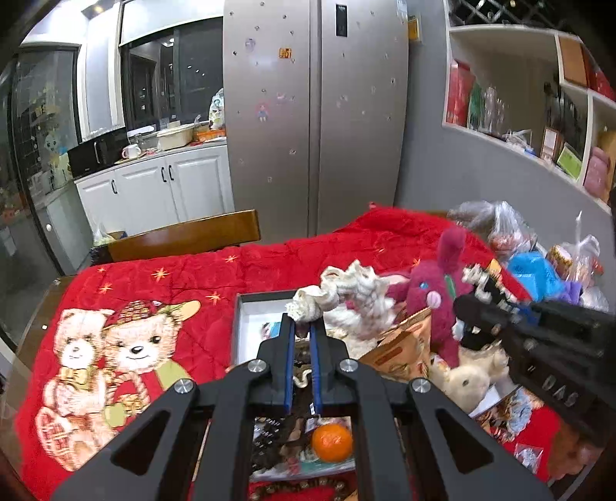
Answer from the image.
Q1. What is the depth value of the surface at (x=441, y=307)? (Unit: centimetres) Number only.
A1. 20.2

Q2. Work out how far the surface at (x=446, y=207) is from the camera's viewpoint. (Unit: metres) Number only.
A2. 0.939

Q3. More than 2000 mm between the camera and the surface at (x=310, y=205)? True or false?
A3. False.

